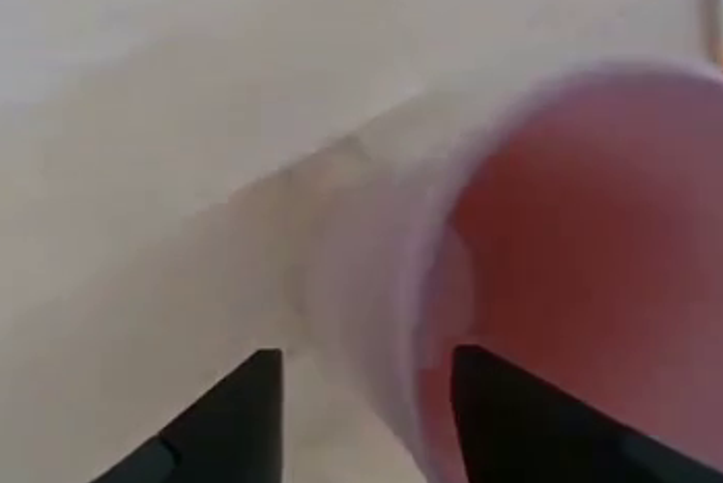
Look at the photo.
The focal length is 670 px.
- forward fingertip travel left to the pink cup at (614, 245): 3.9 cm.
- the pink cup at (614, 245) left/right of gripper: Right.
- vertical gripper jog to the pink cup at (614, 245) in wrist frame: Up by 0.8 cm.
